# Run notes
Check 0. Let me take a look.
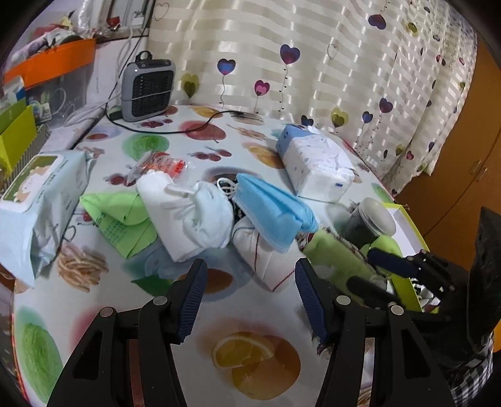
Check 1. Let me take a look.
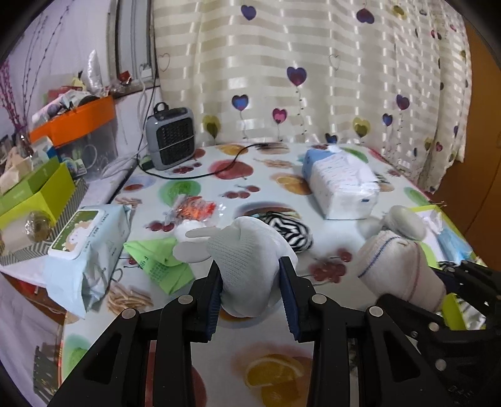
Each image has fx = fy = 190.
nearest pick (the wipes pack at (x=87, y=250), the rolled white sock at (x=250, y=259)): the rolled white sock
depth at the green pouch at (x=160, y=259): 206 millimetres
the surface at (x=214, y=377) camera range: 126 millimetres
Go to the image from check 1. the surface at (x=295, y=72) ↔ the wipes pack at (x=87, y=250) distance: 617 millimetres
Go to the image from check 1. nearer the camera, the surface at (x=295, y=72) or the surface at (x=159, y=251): the surface at (x=159, y=251)
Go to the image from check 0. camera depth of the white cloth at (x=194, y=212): 158 millimetres
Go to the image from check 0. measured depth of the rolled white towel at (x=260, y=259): 163 millimetres
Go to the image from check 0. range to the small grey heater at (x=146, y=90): 280 millimetres
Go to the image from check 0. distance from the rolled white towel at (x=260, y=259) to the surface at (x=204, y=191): 76 millimetres
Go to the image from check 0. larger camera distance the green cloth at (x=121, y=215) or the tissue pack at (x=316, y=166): the tissue pack
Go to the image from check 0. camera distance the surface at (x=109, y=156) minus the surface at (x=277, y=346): 92 millimetres
